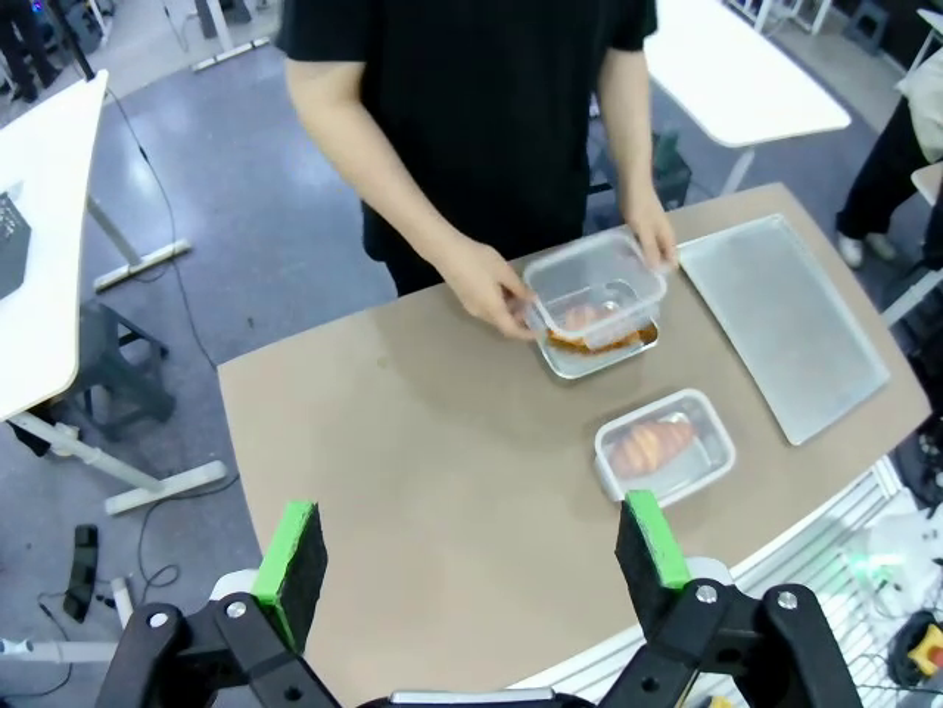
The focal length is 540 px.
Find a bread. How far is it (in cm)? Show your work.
Location: (650, 446)
Opposite edges: (635, 424), (664, 464)
Apparent size = sqrt((664 - 635)**2 + (464 - 424)**2) = 49 px
True size ~ 7.0 cm
Depth = focal length * true size / apparent size = 540 * 7.0 / 49 = 77.1 cm
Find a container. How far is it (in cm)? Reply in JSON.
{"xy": [709, 456], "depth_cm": 73.2}
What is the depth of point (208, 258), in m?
1.969
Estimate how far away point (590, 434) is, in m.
0.763
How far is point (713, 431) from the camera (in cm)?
71.2
